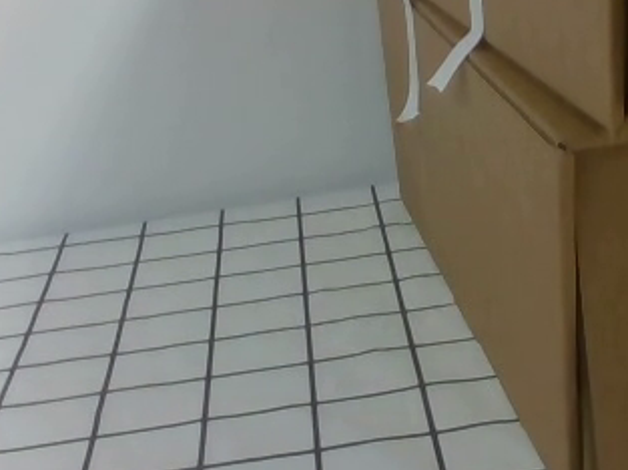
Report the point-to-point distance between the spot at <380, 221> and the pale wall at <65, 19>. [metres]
Somewhere around 0.209 metres.

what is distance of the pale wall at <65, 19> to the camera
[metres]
0.703 metres.

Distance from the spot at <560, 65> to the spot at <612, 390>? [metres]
Estimated: 0.107 metres.

